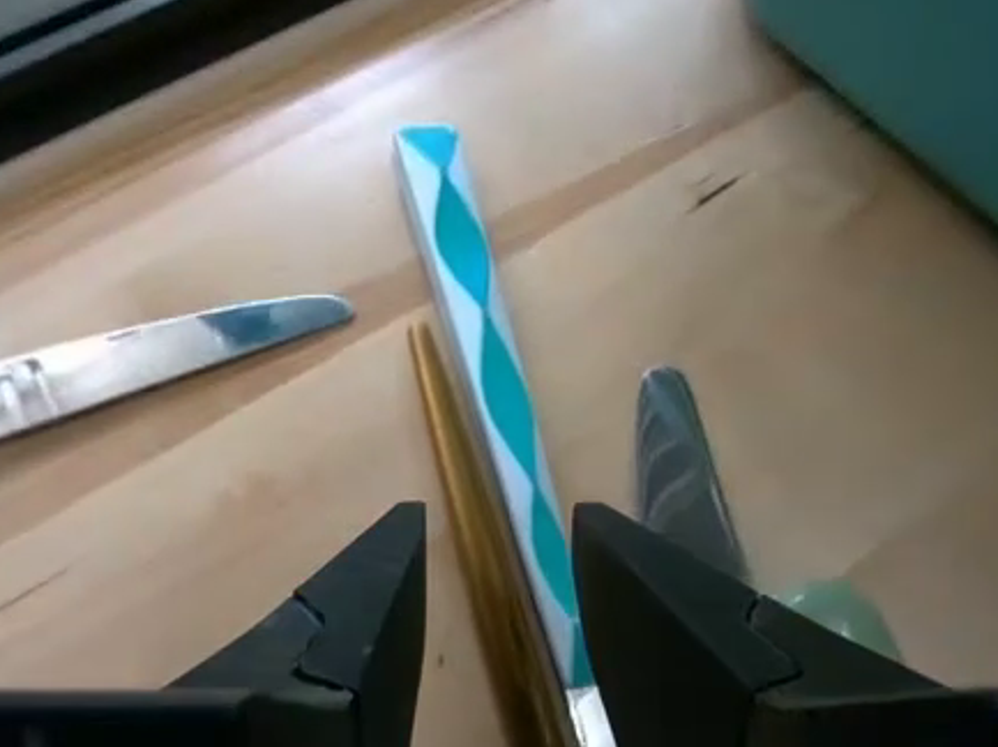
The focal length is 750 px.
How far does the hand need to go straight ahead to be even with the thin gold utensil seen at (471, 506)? It's 2 cm.
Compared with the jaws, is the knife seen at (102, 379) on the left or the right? Going by the photo, left.
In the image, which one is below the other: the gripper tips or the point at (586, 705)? The point at (586, 705) appears below the gripper tips in the image.
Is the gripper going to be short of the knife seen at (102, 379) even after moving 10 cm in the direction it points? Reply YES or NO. NO.
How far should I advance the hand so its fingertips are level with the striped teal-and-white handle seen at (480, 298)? The striped teal-and-white handle seen at (480, 298) is 5 cm ahead.
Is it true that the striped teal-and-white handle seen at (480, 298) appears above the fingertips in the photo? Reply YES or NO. YES.
